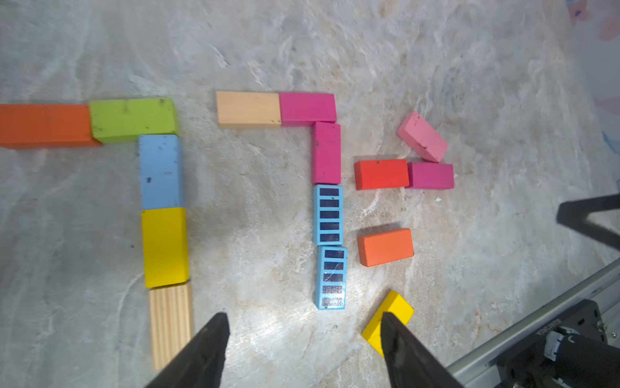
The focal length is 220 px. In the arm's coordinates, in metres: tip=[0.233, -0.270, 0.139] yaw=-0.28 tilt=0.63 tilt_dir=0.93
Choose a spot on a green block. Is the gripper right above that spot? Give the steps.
Green block: pixel (121, 119)
Where the gripper would land: (273, 266)
Offset right in the image ≈ -0.132 m
Offset up in the image ≈ 0.122 m
Image right, in the arm's axes = (cos(yaw), sin(yaw)) = (cos(-0.28), sin(-0.28)) = (0.961, -0.276)
Image up, in the arm's axes = (-sin(yaw), cos(yaw)) = (0.276, 0.961)
Move = offset right × image right + offset up × image up = -0.132 × (0.961, -0.276) + 0.122 × (0.276, 0.961) = (-0.093, 0.154) m
New position = tip + move = (0.233, -0.270) + (-0.093, 0.154) = (0.140, -0.116) m
Length of the move = √((-0.093)² + 0.154²) = 0.180 m
Lined up (within 0.02 m)? 0.180 ≥ 0.02, so no
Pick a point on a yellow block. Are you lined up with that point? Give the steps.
Yellow block: pixel (164, 229)
Where the gripper would land: (273, 266)
Offset right in the image ≈ -0.094 m
Offset up in the image ≈ 0.035 m
Image right, in the arm's axes = (cos(yaw), sin(yaw)) = (cos(-0.28), sin(-0.28)) = (0.961, -0.276)
Image up, in the arm's axes = (-sin(yaw), cos(yaw)) = (0.276, 0.961)
Move = offset right × image right + offset up × image up = -0.094 × (0.961, -0.276) + 0.035 × (0.276, 0.961) = (-0.081, 0.060) m
New position = tip + move = (0.233, -0.270) + (-0.081, 0.060) = (0.152, -0.210) m
Length of the move = √((-0.081)² + 0.060²) = 0.101 m
Lined up (within 0.02 m)? 0.101 ≥ 0.02, so no
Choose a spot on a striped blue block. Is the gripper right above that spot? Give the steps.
Striped blue block: pixel (328, 193)
Where the gripper would land: (273, 266)
Offset right in the image ≈ 0.054 m
Offset up in the image ≈ 0.070 m
Image right, in the arm's axes = (cos(yaw), sin(yaw)) = (cos(-0.28), sin(-0.28)) = (0.961, -0.276)
Image up, in the arm's axes = (-sin(yaw), cos(yaw)) = (0.276, 0.961)
Move = offset right × image right + offset up × image up = 0.054 × (0.961, -0.276) + 0.070 × (0.276, 0.961) = (0.071, 0.052) m
New position = tip + move = (0.233, -0.270) + (0.071, 0.052) = (0.304, -0.218) m
Length of the move = √(0.071² + 0.052²) = 0.088 m
Lined up (within 0.02 m)? 0.088 ≥ 0.02, so no
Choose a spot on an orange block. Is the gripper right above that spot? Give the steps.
Orange block: pixel (65, 131)
Where the gripper would land: (273, 266)
Offset right in the image ≈ -0.169 m
Offset up in the image ≈ 0.109 m
Image right, in the arm's axes = (cos(yaw), sin(yaw)) = (cos(-0.28), sin(-0.28)) = (0.961, -0.276)
Image up, in the arm's axes = (-sin(yaw), cos(yaw)) = (0.276, 0.961)
Move = offset right × image right + offset up × image up = -0.169 × (0.961, -0.276) + 0.109 × (0.276, 0.961) = (-0.132, 0.151) m
New position = tip + move = (0.233, -0.270) + (-0.132, 0.151) = (0.101, -0.119) m
Length of the move = √((-0.132)² + 0.151²) = 0.201 m
Lined up (within 0.02 m)? 0.201 ≥ 0.02, so no
